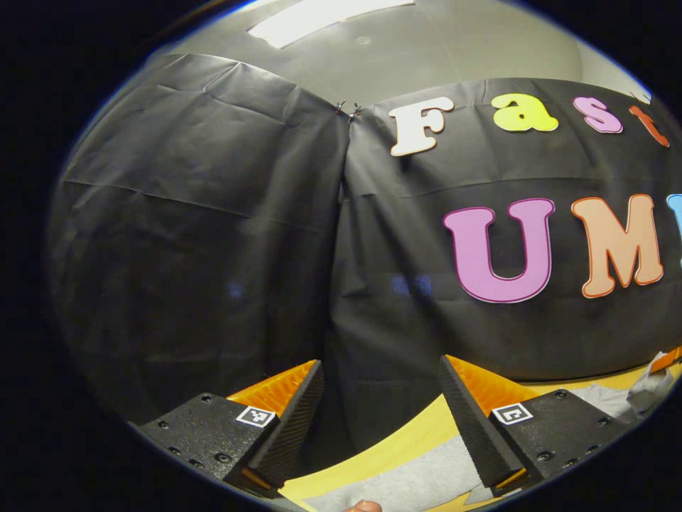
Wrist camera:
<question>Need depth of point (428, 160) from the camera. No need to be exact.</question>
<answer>72 centimetres</answer>
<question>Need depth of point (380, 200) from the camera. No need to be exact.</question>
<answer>81 centimetres</answer>
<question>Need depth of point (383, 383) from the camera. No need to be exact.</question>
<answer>67 centimetres</answer>
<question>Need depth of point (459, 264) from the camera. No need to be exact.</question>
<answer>61 centimetres</answer>
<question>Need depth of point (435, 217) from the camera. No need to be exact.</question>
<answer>68 centimetres</answer>
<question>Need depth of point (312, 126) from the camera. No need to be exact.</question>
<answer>78 centimetres</answer>
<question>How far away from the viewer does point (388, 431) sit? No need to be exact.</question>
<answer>61 centimetres</answer>
